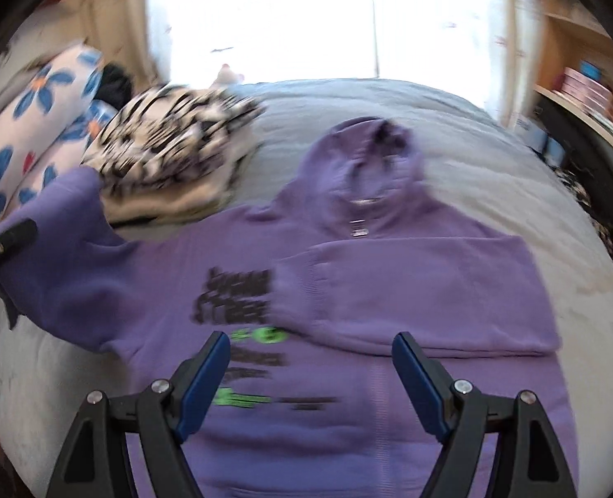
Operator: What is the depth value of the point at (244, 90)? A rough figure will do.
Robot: 0.85 m
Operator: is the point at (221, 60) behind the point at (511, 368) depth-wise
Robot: yes
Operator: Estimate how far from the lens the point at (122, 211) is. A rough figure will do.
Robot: 0.34 m
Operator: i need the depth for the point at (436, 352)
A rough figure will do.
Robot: 0.20 m
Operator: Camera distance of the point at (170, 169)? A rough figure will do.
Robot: 0.29 m
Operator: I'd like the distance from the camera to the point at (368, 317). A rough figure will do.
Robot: 0.24 m
